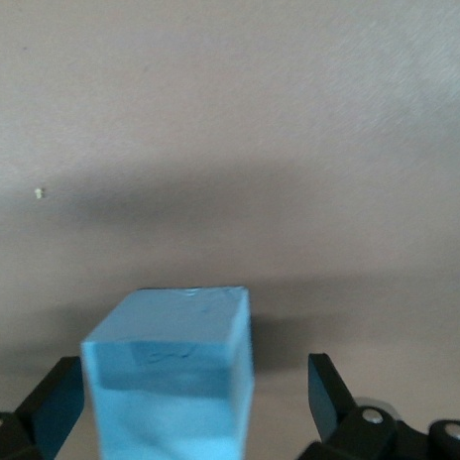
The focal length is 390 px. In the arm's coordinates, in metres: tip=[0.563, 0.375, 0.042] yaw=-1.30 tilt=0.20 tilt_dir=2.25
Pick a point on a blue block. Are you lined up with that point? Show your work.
Blue block: at (168, 376)
Spot straight below the gripper: (196, 363)
Error right in the image ≈ -0.004 m
Error up in the image ≈ 0.011 m, after correcting for the viewing angle (in raw pixels, the point is below the landing spot)
Image right, in the arm's axes = (cos(yaw), sin(yaw)) = (cos(-1.30), sin(-1.30)) = (0.267, -0.964)
Image up, in the arm's axes = (-sin(yaw), cos(yaw)) = (0.964, 0.267)
Move = error right · image right + error up · image up = -0.004 · (0.267, -0.964) + 0.011 · (0.964, 0.267) = (0.010, 0.007) m
Target = tip + move = (0.563, 0.375) + (0.010, 0.007) = (0.573, 0.382) m
Distance to move = √(0.010² + 0.007²) = 0.012 m
Lined up (within 0.02 m)? 0.012 < 0.02, so yes
